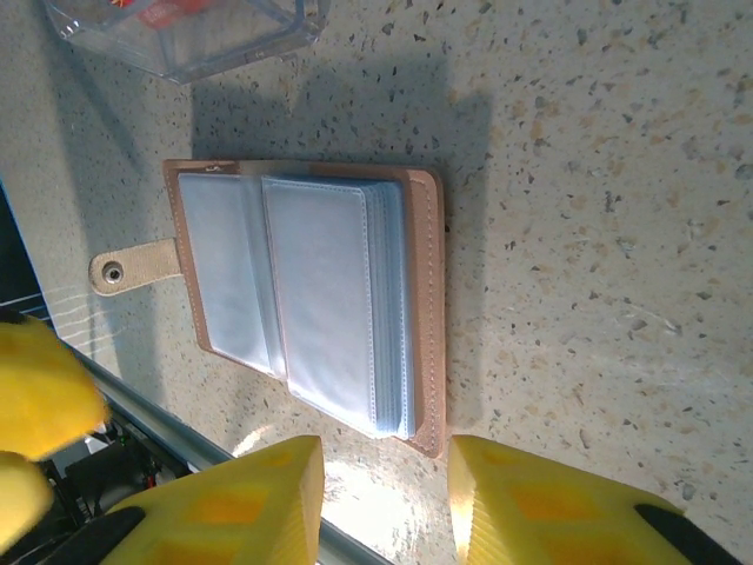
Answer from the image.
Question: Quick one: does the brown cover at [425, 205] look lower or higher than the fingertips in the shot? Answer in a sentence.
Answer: The brown cover at [425, 205] is higher in the shot.

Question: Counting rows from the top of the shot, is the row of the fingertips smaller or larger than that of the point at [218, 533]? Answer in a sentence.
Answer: The row number is smaller for the fingertips.

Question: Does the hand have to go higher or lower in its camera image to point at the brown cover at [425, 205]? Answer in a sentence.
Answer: Per the wrist feed, pointing the jaws at the brown cover at [425, 205] needs a move up.

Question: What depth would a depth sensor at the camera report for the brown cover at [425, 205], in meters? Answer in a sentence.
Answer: In camera coordinates, the brown cover at [425, 205] has a depth of 0.137 m.

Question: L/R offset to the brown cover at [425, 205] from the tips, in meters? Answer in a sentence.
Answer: With respect to the gripper tips, the lateral displacement of the brown cover at [425, 205] is 0.012 m to the right.

